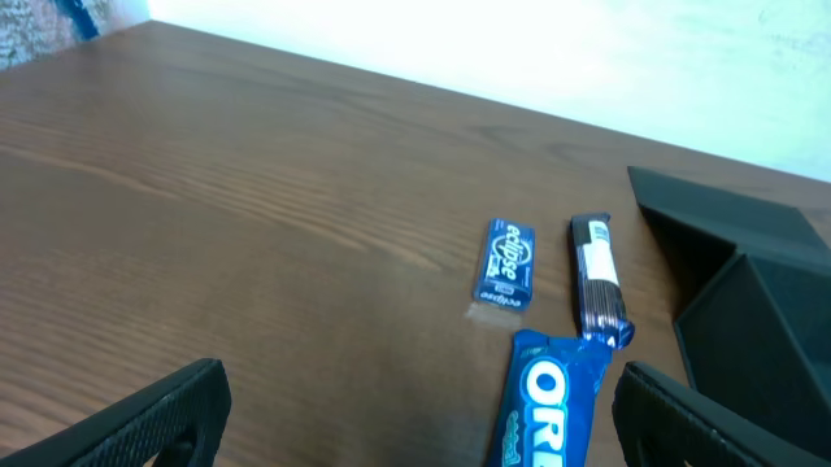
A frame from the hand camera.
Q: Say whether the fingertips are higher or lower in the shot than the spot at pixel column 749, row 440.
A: In the shot, the fingertips appear higher than the spot at pixel column 749, row 440.
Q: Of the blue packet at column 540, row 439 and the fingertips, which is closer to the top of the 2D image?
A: The fingertips are nearer the top of the 2D image than the blue packet at column 540, row 439.
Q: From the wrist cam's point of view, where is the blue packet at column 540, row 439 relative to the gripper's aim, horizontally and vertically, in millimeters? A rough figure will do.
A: Move 58 millimetres right and 102 millimetres down to align with the blue packet at column 540, row 439.
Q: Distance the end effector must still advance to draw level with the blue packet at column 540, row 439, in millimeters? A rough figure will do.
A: 65 millimetres more.
